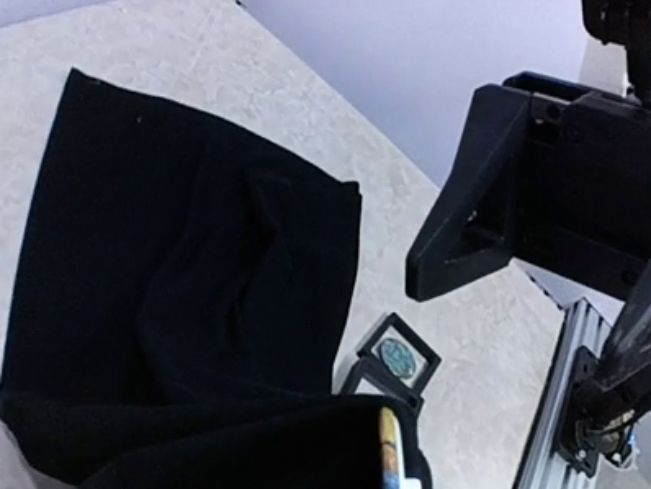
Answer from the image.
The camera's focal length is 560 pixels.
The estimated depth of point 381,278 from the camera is 585 millimeters.
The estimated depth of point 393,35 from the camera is 772 millimeters.
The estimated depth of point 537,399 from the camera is 601 millimeters.
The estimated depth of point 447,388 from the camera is 540 millimeters.
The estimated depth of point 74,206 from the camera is 434 millimeters.
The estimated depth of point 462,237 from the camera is 173 millimeters.
